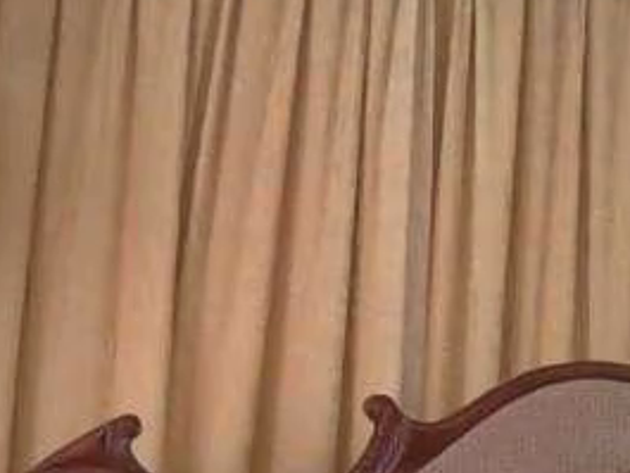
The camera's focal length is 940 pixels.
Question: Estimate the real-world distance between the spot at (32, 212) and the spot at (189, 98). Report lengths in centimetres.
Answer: ~52.8 centimetres.

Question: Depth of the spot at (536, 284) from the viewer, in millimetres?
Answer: ~2750 millimetres.

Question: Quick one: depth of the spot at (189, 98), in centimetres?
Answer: ~260.0 centimetres.

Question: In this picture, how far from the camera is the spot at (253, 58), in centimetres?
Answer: ~265.9 centimetres.

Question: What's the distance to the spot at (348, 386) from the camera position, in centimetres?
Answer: ~257.0 centimetres.

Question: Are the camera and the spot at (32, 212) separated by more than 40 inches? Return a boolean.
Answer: True

